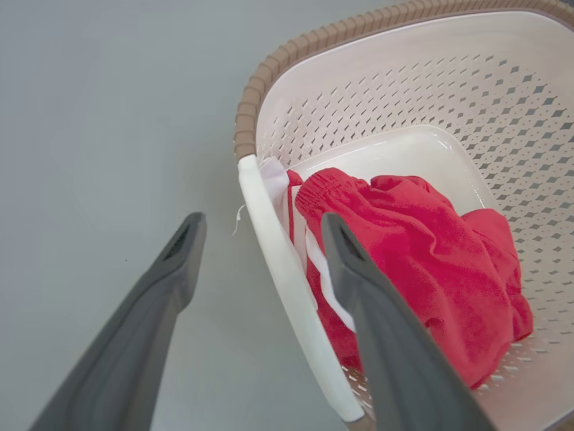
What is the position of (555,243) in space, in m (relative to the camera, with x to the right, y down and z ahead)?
(0.215, 0.022, 0.252)

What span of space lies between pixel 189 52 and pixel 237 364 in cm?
32.0

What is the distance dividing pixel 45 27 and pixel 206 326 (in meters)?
0.357

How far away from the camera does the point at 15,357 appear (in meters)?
0.210

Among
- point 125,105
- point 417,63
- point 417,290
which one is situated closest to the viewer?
point 417,290

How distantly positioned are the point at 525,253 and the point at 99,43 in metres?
0.459

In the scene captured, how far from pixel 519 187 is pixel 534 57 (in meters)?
0.107

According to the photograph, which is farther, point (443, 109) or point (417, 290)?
point (443, 109)

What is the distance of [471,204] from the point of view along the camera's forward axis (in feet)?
0.996

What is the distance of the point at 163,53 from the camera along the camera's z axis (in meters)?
0.300

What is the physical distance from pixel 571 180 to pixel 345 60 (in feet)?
0.655

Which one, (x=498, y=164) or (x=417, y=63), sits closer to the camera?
(x=417, y=63)

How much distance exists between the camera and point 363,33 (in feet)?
0.605

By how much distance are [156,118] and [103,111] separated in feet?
0.174

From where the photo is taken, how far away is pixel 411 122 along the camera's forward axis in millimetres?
296

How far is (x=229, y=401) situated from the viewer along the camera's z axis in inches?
9.48

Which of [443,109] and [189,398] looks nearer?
[189,398]

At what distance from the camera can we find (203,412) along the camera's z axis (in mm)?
234

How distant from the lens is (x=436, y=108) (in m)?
0.281

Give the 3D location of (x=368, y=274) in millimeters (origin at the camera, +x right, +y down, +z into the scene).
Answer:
(22, 16, 82)

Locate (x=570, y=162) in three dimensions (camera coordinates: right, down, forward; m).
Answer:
(0.217, -0.041, 0.238)

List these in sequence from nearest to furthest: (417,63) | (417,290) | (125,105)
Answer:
(417,290)
(417,63)
(125,105)

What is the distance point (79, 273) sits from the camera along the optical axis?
0.771 ft
